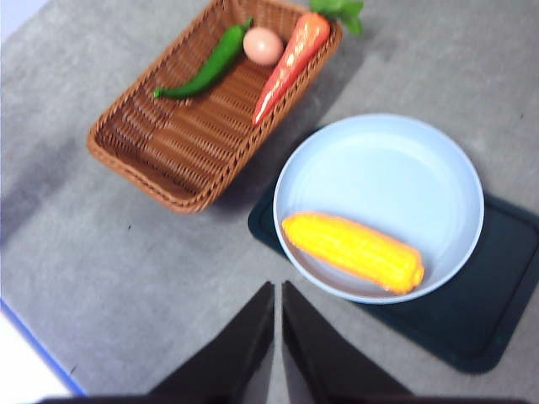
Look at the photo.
which is deeper the green pepper or the flat black tray
A. the flat black tray
B. the green pepper
B.
How wide is the yellow-orange corn from the gripper's point of view?
A. 0.221 m
B. 0.101 m
C. 0.021 m
D. 0.046 m
D.
Estimate how far from the lens the brown wicker basket is.
A. 4.630 m
B. 2.173 m
C. 0.479 m
D. 1.020 m
C.
So how long's the yellow-orange corn?
A. 0.133 m
B. 0.090 m
A.
